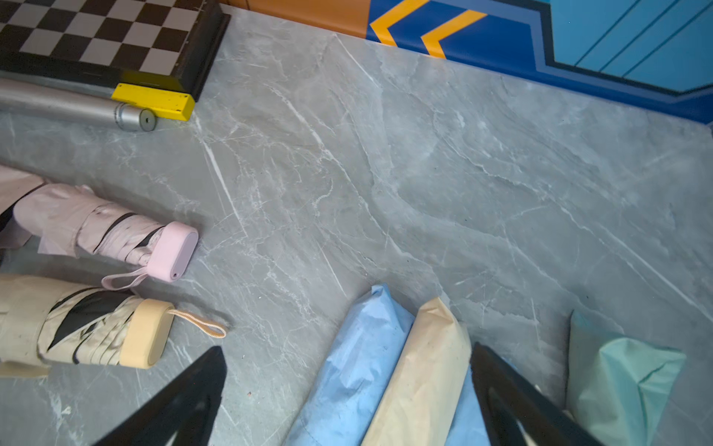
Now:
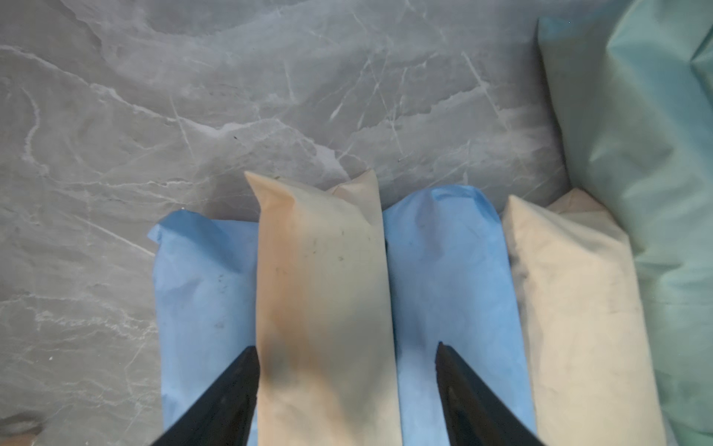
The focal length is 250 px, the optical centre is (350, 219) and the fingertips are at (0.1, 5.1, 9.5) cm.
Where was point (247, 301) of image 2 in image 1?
[400, 345]
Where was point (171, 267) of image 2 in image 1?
[377, 307]
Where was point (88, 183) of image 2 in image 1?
[332, 233]
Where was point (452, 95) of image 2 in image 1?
[518, 315]
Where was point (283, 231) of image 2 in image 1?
[439, 330]
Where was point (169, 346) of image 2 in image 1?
[353, 340]
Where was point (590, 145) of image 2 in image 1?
[581, 390]
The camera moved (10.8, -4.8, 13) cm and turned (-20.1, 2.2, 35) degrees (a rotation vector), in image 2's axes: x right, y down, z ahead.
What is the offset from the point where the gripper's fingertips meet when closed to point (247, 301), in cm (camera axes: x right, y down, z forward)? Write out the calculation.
In image 1: (400, 345)
Lens distortion: small
Without the rotation = (400, 345) rotated by (20.1, -2.2, -35) degrees = (420, 210)
Parallax in x = 420 − 247 = 173 px
Pixels from centre = 420 − 350 = 70 px
Depth = (focal length × move right − pixels from centre × move ahead) ÷ parallax = (250 × 10.8 − 70 × 13) ÷ 173 = (2700 − 910) ÷ 173 = 1790 ÷ 173 = 10.3 cm
Right of the camera ≈ -4.2 cm
Down from the camera ≈ 3.2 cm
From the fingertips = (right, down, depth) − fingertips = (-4.2, 3.2, 10.3) − (0.1, 5.1, 9.5) = (-4.3, -1.9, 0.8) cm
Between the fingers? no
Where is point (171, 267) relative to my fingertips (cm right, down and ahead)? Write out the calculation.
In image 1: (377, 307)
Lens distortion: small
Without the rotation = (377, 307) rotated by (20.1, -2.2, -35) degrees = (385, 194)
Parallax in x = 385 − 171 = 214 px
Pixels from centre = 385 − 350 = 35 px
Depth = (focal length × move right − pixels from centre × move ahead) ÷ parallax = (250 × 10.8 − 35 × 13) ÷ 214 = (2700 − 455) ÷ 214 = 2245 ÷ 214 = 10.5 cm
Right of the camera = (x − centre x) × depth ÷ focal length = (171 − 350) × 10.5 ÷ 250 = -7.5 cm
Down from the camera = (y − centre y) × depth ÷ focal length = (267 − 219) × 10.5 ÷ 250 = 2.0 cm
From the fingertips = (right, down, depth) − fingertips = (-7.5, 2.0, 10.5) − (0.1, 5.1, 9.5) = (-7.6, -3.1, 1.0) cm
Between the fingers? no
